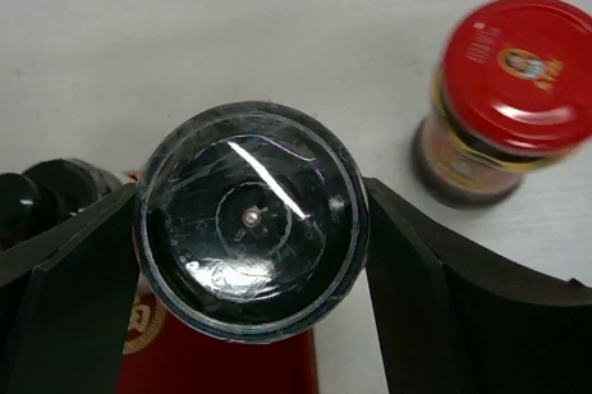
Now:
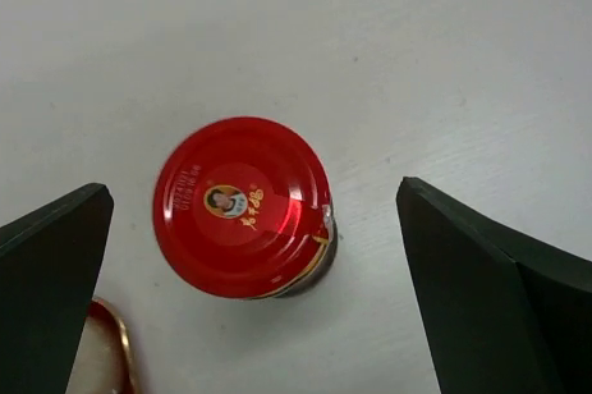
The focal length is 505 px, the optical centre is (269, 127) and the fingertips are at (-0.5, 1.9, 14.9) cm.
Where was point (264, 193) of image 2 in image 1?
[565, 67]
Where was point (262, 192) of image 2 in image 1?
[563, 66]
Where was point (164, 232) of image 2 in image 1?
[450, 67]
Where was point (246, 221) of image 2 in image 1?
[538, 84]
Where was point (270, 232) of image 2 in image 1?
[563, 99]
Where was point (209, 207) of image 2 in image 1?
[501, 64]
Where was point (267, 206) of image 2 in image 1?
[567, 78]
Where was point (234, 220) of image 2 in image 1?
[526, 80]
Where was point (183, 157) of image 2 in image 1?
[486, 16]
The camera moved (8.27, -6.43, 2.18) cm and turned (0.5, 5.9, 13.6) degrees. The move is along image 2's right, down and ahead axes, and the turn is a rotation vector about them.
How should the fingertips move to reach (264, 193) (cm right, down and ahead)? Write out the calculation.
In image 1: (565, 67)
Lens distortion: small
With the camera's turn undone = (565, 67) rotated by (-0.5, -5.9, -13.6) degrees = (479, 16)
Parallax in x = 479 - 264 = 215 px
Pixels from centre = 479 - 269 = 210 px
Depth = (focal length * move right - pixels from centre * move ahead) / parallax = (505 * 8.27 - 210 * 2.18) / 215 = (4176.35 - 457.8) / 215 = 3718.55 / 215 = 17.3 cm
Right of the camera = (x - centre x) * depth / focal length = (264 - 269) * 17.3 / 505 = -0.2 cm
Down from the camera = (y - centre y) * depth / focal length = (193 - 127) * 17.3 / 505 = 2.3 cm
Offset = (right, down, depth) - fingertips = (-0.2, 2.3, 17.3) - (-0.5, 1.9, 14.9) = (0.3, 0.4, 2.4) cm
Between the fingers? no
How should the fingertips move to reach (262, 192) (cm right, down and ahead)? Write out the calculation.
In image 1: (563, 66)
Lens distortion: small
With the camera's turn undone = (563, 66) rotated by (-0.5, -5.9, -13.6) degrees = (477, 15)
Parallax in x = 477 - 262 = 215 px
Pixels from centre = 477 - 269 = 208 px
Depth = (focal length * move right - pixels from centre * move ahead) / parallax = (505 * 8.27 - 208 * 2.18) / 215 = (4176.35 - 453.44) / 215 = 3722.91 / 215 = 17.3 cm
Right of the camera = (x - centre x) * depth / focal length = (262 - 269) * 17.3 / 505 = -0.2 cm
Down from the camera = (y - centre y) * depth / focal length = (192 - 127) * 17.3 / 505 = 2.2 cm
Offset = (right, down, depth) - fingertips = (-0.2, 2.2, 17.3) - (-0.5, 1.9, 14.9) = (0.3, 0.3, 2.4) cm
Between the fingers? no
